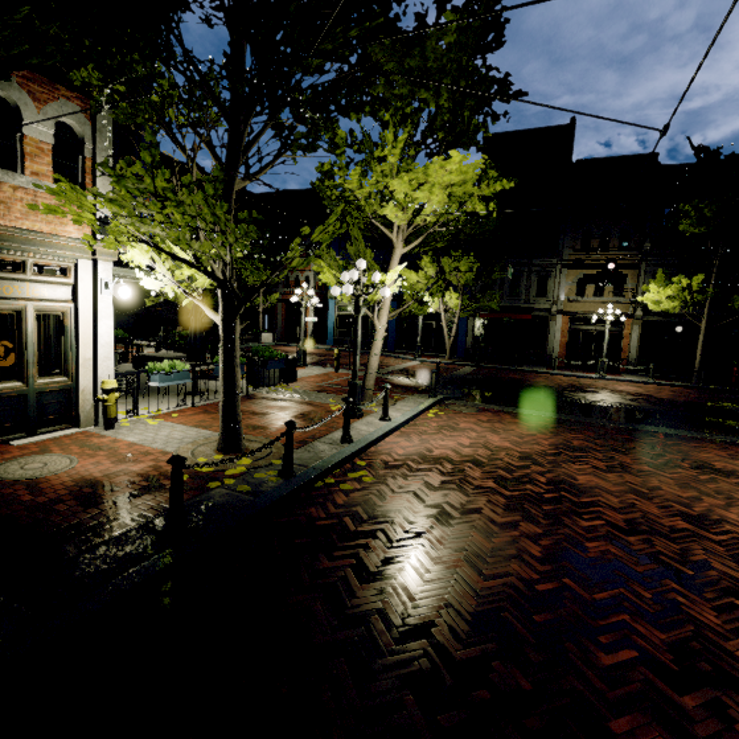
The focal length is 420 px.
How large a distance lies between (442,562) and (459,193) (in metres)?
8.36

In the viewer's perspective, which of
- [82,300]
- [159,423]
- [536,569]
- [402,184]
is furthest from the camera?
[402,184]

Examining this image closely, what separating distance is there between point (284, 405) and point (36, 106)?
7.53 m

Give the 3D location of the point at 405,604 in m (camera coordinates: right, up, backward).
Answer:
(0.32, -2.11, -3.87)

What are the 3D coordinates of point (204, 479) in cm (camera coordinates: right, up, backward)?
(-236, -156, -602)

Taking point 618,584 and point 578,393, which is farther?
point 578,393

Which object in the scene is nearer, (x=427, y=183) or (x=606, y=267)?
(x=427, y=183)

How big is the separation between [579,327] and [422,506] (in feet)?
78.1

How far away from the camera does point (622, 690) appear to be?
313 centimetres

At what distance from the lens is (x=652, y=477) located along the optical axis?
25.0ft

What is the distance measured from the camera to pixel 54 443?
23.3 ft

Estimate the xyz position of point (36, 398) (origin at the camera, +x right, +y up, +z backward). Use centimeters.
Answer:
(-585, -51, -729)

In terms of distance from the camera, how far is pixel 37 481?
220 inches

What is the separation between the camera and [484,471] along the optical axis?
24.3ft

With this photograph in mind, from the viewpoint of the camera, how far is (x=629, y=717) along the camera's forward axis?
2927mm

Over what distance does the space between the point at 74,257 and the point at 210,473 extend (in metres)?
4.78

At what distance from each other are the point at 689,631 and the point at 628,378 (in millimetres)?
20413

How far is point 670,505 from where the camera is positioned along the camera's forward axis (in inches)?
255

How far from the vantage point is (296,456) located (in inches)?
281

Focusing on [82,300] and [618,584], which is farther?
[82,300]

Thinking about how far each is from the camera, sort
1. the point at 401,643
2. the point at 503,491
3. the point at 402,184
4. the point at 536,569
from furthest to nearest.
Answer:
the point at 402,184 > the point at 503,491 > the point at 536,569 > the point at 401,643

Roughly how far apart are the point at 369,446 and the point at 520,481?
2755 mm

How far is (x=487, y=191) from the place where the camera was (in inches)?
386
